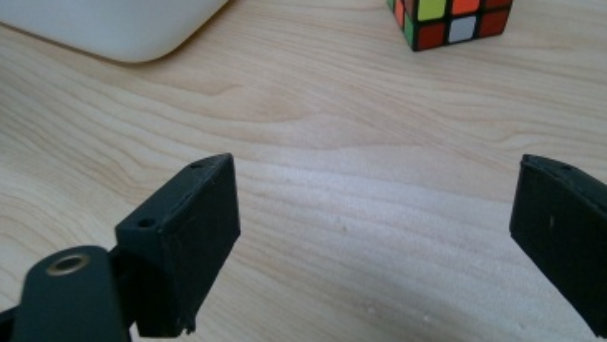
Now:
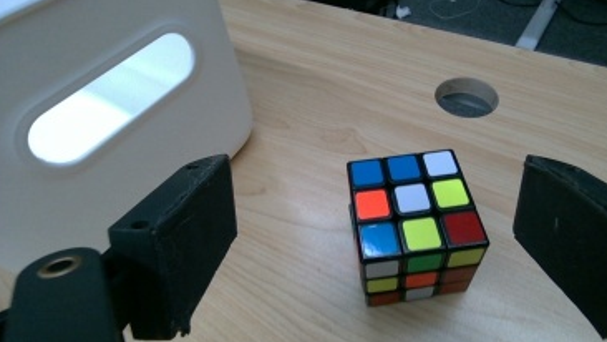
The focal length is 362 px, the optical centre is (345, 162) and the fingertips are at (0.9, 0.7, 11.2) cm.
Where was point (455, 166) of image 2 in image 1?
out of view
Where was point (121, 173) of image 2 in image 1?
out of view
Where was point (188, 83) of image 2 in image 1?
out of view
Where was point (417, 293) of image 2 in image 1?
[459, 29]
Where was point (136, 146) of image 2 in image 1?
out of view
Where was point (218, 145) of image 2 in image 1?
out of view
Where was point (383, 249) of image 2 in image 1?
out of view
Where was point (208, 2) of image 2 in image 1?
out of view
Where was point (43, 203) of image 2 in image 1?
out of view
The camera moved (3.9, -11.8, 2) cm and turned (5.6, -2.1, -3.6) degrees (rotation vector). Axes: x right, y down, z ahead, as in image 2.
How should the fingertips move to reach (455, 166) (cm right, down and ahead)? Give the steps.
Same point in image 1: out of view, so can't triangulate
Estimated depth: about 17.7 cm
Right of the camera = (x - centre x) * depth / focal length = (455 - 345) * 17.7 / 362 = 5.4 cm
Down from the camera = (y - centre y) * depth / focal length = (166 - 162) * 17.7 / 362 = 0.2 cm
Offset = (right, down, depth) - fingertips = (5.4, 0.2, 17.7) - (0.9, 0.7, 11.2) = (4.5, -0.5, 6.5) cm
Between the fingers? no
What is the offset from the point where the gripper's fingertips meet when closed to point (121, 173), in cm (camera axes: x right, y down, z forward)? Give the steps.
Same point in image 1: out of view, so can't triangulate
Estimated depth: about 17.9 cm
Right of the camera = (x - centre x) * depth / focal length = (121 - 345) * 17.9 / 362 = -11.1 cm
Down from the camera = (y - centre y) * depth / focal length = (173 - 162) * 17.9 / 362 = 0.5 cm
Offset = (right, down, depth) - fingertips = (-11.1, 0.5, 17.9) - (0.9, 0.7, 11.2) = (-12.0, -0.2, 6.7) cm
Between the fingers? no
